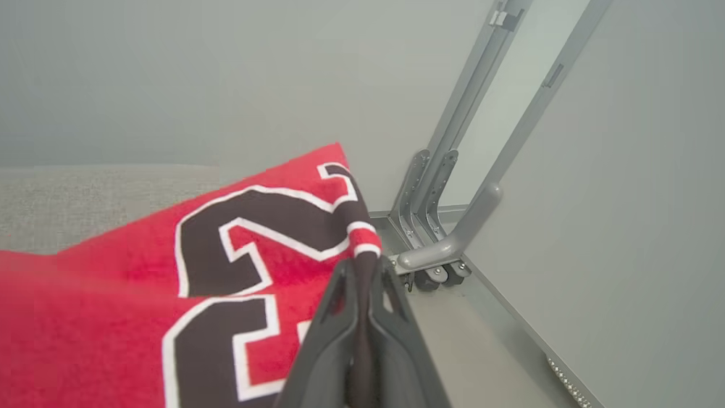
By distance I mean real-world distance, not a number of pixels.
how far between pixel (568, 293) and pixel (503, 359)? About 17.9 centimetres
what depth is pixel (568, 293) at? About 53.2 centimetres
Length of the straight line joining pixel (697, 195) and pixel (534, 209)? About 20.8 centimetres
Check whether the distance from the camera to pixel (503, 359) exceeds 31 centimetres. Yes
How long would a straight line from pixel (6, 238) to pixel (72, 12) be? About 32.9 centimetres
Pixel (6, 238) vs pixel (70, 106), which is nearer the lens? Pixel (6, 238)
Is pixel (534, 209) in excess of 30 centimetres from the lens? Yes
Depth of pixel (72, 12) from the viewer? About 38.1 centimetres
